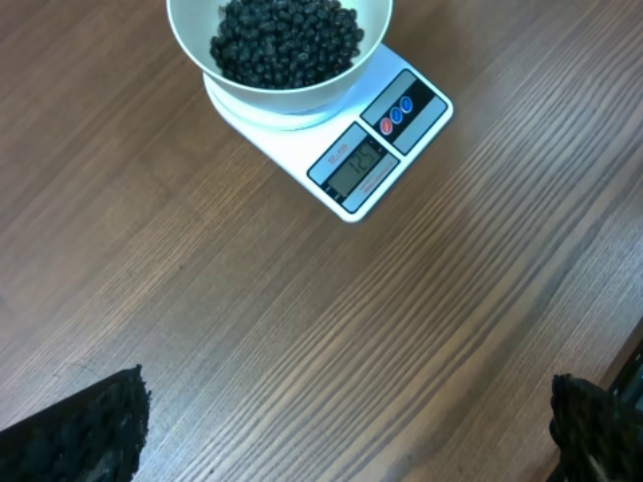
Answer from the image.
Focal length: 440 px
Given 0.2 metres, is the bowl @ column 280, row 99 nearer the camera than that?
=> no
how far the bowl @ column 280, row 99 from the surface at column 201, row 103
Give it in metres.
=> 0.133 metres
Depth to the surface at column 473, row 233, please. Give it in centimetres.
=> 38.7 centimetres
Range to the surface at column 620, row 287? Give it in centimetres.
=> 37.3 centimetres
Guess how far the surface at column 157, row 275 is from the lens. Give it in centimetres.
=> 38.9 centimetres
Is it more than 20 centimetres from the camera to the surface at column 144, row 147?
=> yes
